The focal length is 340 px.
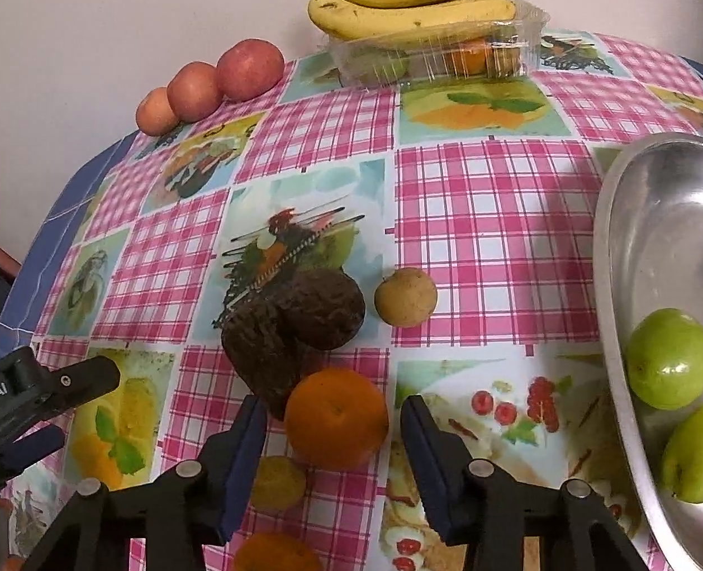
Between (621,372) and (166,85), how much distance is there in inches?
23.54

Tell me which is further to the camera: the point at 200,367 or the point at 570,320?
the point at 200,367

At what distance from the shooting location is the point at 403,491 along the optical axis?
118mm

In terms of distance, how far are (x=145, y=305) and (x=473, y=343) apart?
218 mm

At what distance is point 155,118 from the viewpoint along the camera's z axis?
361 mm

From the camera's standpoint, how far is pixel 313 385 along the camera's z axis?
0.120 metres

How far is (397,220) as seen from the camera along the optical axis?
180 millimetres

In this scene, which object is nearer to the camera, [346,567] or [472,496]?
[472,496]

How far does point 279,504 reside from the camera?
4.45 inches

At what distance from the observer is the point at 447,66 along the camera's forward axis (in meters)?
0.228

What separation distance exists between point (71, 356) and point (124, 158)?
335 mm

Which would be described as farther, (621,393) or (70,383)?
(70,383)

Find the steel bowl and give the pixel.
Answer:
[627,244]

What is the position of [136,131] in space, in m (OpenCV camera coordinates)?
(-0.369, -0.282, 0.472)

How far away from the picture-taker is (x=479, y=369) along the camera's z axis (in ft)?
0.437

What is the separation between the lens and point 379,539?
0.109 metres

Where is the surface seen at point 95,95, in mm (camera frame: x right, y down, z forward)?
(-435, -349, 406)

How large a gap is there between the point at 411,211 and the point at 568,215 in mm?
86
